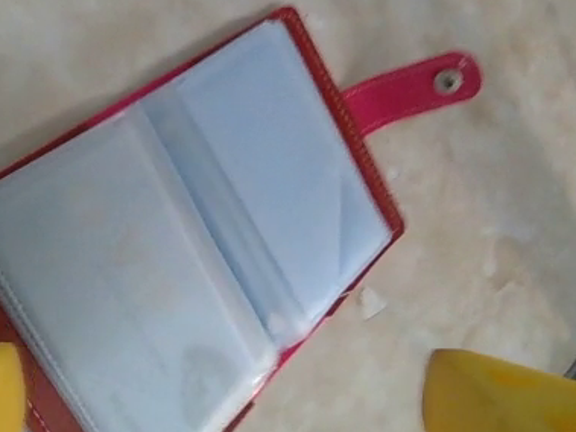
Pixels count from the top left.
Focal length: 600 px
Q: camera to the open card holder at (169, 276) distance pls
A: 17.4cm.
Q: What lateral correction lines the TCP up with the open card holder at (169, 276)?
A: Left by 1.5cm.
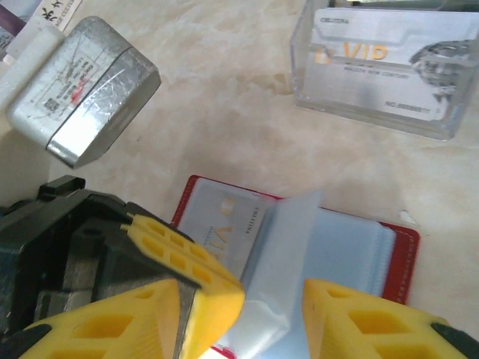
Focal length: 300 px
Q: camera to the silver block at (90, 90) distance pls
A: 8.7cm.
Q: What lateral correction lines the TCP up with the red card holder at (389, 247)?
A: Right by 8.0cm.
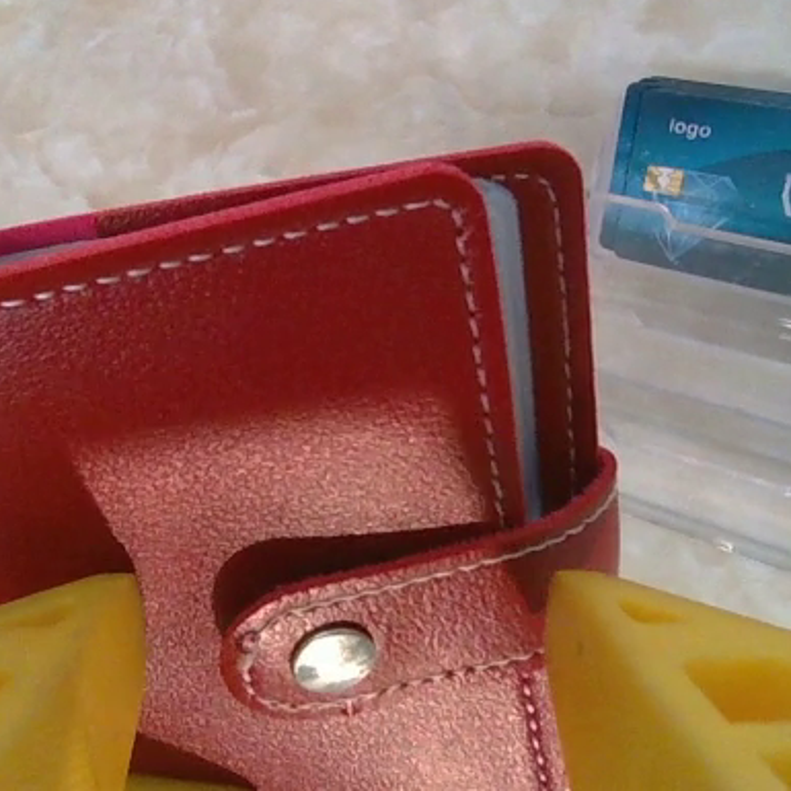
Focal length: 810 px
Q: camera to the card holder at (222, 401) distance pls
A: 8.4cm.
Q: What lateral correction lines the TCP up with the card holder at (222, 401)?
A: Left by 1.3cm.
